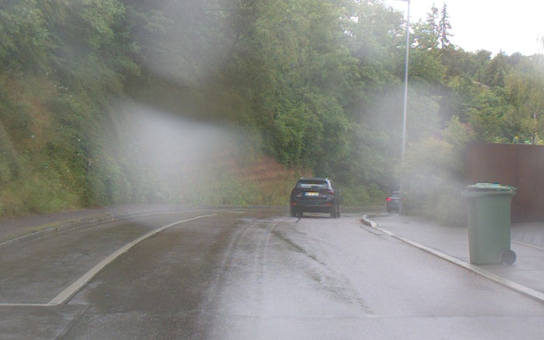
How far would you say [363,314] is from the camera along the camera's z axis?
831 centimetres

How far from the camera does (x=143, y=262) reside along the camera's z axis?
11.9 metres

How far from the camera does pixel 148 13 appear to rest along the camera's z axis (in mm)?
38929

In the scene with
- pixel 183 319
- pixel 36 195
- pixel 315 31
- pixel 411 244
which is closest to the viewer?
pixel 183 319

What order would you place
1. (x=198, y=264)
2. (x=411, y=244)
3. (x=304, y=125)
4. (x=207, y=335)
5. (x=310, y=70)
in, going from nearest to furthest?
(x=207, y=335)
(x=198, y=264)
(x=411, y=244)
(x=304, y=125)
(x=310, y=70)

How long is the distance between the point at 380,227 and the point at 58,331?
586 inches

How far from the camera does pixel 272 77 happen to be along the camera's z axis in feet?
190

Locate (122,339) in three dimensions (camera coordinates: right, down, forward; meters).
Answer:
(-1.19, 1.29, 6.94)

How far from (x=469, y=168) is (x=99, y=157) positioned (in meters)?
13.0

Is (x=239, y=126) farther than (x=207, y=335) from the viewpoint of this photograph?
Yes

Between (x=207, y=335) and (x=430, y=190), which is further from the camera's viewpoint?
(x=430, y=190)

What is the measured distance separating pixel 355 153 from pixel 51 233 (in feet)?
199

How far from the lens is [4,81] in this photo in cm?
2374

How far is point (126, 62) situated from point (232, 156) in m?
17.6

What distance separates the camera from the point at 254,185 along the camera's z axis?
5406 centimetres

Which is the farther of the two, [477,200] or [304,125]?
[304,125]

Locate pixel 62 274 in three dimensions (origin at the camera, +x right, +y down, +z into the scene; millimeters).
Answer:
(-2554, 1213, 10575)

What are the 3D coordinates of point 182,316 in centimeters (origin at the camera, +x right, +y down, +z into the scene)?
(-82, 128, 800)

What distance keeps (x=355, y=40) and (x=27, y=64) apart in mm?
56333

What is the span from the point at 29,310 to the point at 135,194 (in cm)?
2603

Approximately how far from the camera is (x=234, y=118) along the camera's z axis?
55.9 m

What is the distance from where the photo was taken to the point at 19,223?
17.8m

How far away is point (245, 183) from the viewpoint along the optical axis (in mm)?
53387
